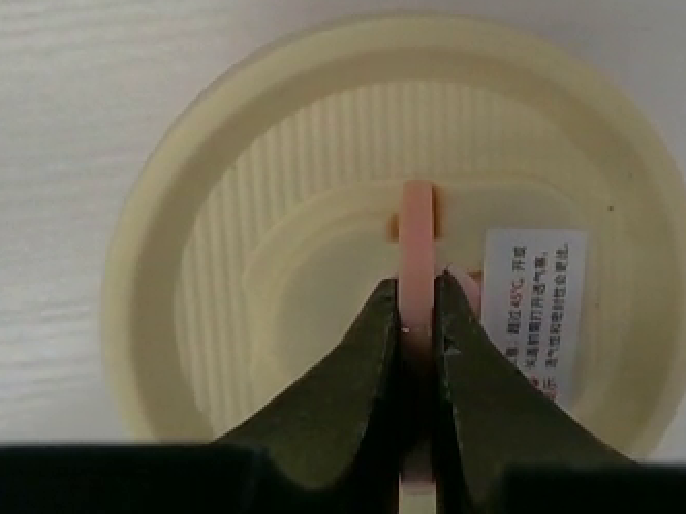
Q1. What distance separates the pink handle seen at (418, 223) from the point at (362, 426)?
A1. Just about 6.1 centimetres.

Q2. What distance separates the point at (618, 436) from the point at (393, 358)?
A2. Just about 7.1 centimetres.

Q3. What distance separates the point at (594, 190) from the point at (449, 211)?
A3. Just about 2.6 centimetres.

